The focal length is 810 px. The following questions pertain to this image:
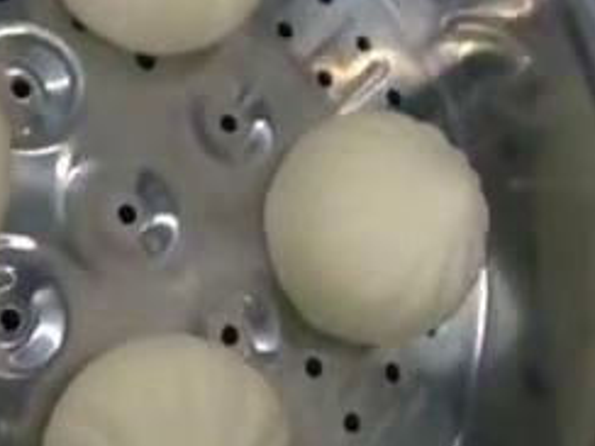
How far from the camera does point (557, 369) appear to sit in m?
0.28

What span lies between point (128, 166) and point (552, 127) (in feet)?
0.48

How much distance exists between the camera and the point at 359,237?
249 millimetres

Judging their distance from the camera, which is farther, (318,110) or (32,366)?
(318,110)

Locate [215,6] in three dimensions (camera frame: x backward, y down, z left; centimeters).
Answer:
(-25.6, -6.7, 2.6)

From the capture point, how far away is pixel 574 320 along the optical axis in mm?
281

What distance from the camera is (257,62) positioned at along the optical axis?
0.29m

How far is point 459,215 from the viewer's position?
257 millimetres

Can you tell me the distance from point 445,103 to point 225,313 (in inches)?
4.73

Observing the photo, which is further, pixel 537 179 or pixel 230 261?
pixel 537 179

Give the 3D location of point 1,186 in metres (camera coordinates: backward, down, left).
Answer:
(-0.207, -0.010, 0.079)

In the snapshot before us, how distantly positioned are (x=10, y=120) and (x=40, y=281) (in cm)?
5.2

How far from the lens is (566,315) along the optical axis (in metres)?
0.28

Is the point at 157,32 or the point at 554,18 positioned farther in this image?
the point at 554,18

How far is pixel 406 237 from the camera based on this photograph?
250 millimetres

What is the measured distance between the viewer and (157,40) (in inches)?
10.14

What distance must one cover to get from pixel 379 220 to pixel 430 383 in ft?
0.25

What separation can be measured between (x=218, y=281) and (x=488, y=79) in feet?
0.41

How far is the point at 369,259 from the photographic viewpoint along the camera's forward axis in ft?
0.82

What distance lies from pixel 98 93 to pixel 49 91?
1.6 centimetres

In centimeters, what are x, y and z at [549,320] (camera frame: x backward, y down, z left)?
(-28.8, 3.3, -8.2)

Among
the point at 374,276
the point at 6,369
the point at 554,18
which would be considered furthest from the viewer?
the point at 554,18

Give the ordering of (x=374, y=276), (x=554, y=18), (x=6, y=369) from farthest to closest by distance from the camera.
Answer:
1. (x=554, y=18)
2. (x=374, y=276)
3. (x=6, y=369)
